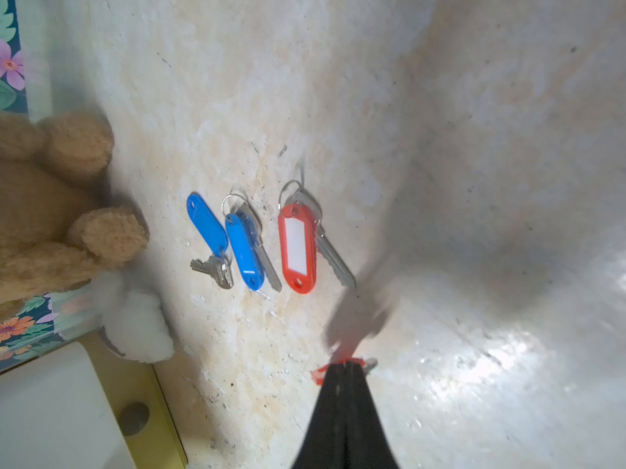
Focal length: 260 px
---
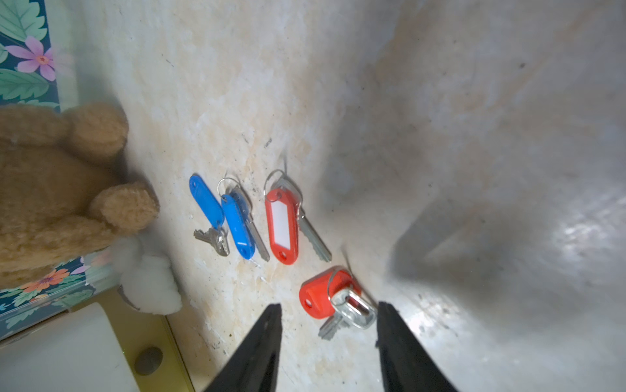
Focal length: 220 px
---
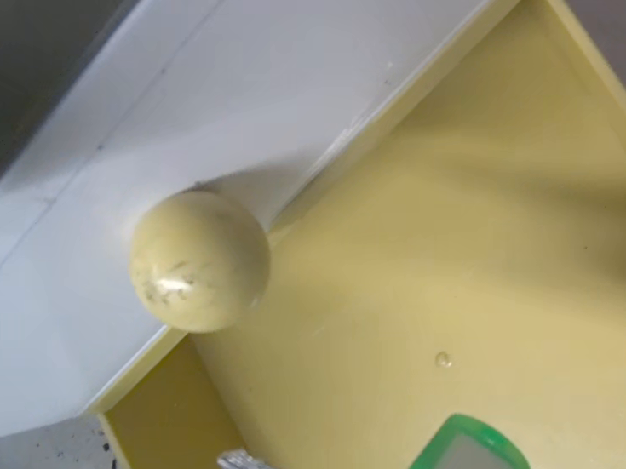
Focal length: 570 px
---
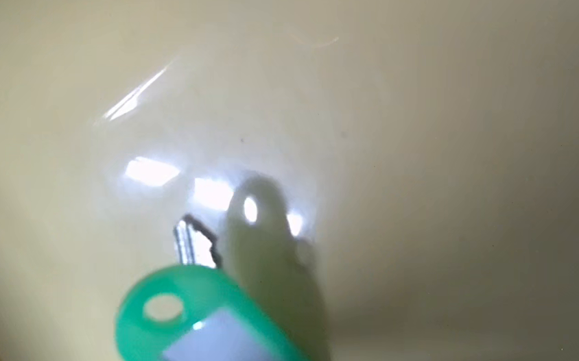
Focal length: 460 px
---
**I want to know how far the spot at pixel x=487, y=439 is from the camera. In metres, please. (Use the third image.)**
0.11

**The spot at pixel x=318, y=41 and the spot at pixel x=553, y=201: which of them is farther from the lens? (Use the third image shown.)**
spot at pixel x=553, y=201

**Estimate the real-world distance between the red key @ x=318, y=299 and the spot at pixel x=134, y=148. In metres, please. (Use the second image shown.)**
0.25

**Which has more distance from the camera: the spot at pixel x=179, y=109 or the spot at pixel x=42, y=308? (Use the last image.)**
spot at pixel x=42, y=308

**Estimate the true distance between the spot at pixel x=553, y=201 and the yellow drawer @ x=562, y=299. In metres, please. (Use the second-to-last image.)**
0.03

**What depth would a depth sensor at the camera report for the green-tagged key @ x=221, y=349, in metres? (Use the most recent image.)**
0.08

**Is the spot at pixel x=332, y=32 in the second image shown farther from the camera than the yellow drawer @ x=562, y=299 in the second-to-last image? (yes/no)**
no

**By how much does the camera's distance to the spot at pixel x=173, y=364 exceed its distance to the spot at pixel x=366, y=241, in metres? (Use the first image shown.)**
0.18

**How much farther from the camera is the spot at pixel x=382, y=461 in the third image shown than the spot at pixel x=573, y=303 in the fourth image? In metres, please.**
0.14

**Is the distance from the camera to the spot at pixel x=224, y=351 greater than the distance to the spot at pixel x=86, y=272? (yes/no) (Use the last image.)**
no

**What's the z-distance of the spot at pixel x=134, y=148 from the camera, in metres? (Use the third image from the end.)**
0.24

